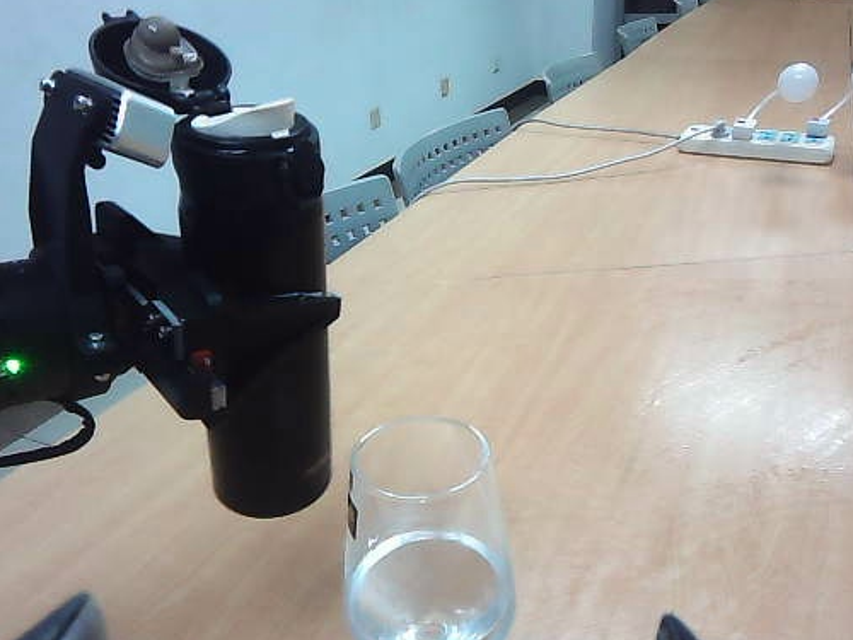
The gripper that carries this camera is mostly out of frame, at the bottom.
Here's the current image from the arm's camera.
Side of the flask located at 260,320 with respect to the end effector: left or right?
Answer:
left
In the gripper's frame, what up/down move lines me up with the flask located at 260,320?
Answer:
down: 4.0in
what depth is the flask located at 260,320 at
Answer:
roughly 13.8in
